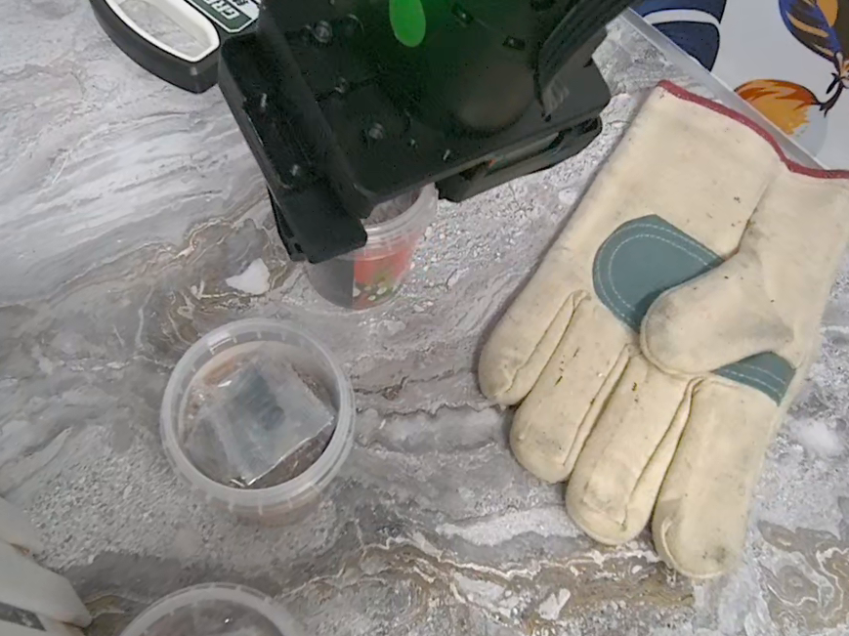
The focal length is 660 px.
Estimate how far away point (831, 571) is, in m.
0.296
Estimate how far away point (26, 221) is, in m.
0.329
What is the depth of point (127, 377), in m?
0.303
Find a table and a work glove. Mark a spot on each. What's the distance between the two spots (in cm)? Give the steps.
Table: pixel (811, 618), depth ~ 28.7 cm
Work glove: pixel (679, 335), depth ~ 31.1 cm
Difference across the image ~ 12.8 cm
Depth difference = 31.1 - 28.7 = 2.4 cm
Distance = sqrt(difference across the image**2 + depth difference**2) = sqrt(12.8**2 + 2.4**2) = 13.0 cm
